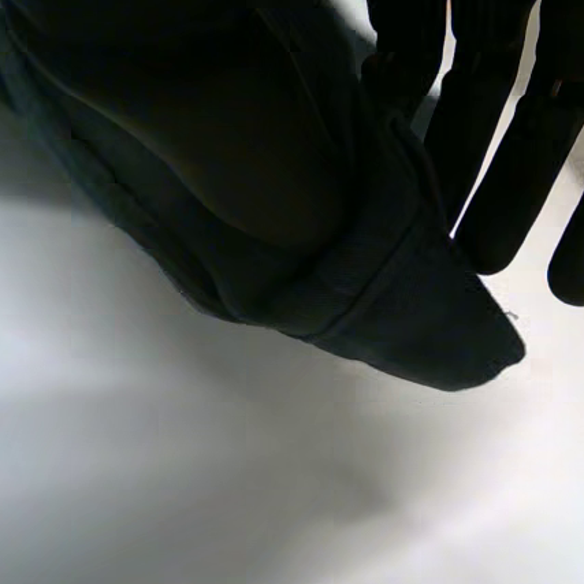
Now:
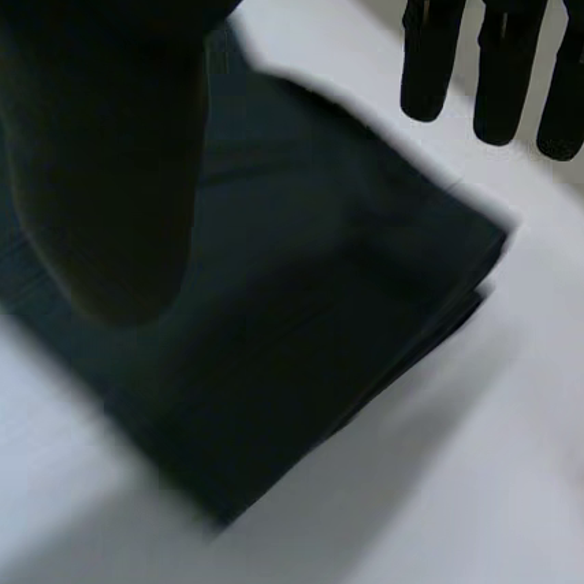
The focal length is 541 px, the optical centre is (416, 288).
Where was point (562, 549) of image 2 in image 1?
out of view
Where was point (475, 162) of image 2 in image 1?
out of view
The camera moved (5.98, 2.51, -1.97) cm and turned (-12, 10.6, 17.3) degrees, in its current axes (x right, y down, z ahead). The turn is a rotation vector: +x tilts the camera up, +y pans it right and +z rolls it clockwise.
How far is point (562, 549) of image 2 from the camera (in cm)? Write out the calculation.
Match in image 1: out of view, so can't triangulate
Depth by eye ≈ 24.7 cm
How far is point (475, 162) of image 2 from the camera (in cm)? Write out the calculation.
Match in image 1: out of view, so can't triangulate
Depth by eye ≈ 51.7 cm
